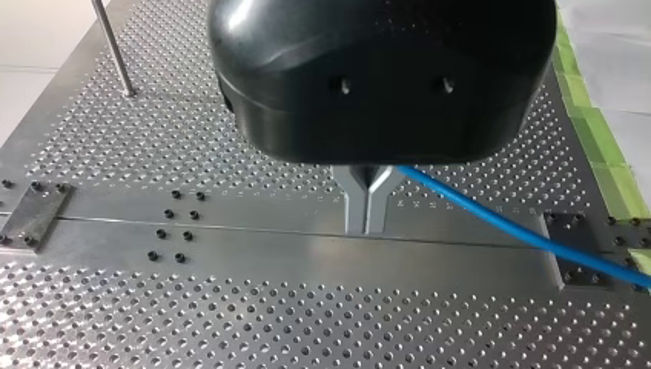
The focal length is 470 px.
range to the spot at pixel (324,302): 0.486 m
range to the spot at pixel (28,269): 0.504 m
range to the spot at pixel (154,77): 0.730 m
range to the spot at pixel (212,259): 0.518 m
range to the spot at pixel (582,102): 0.711 m
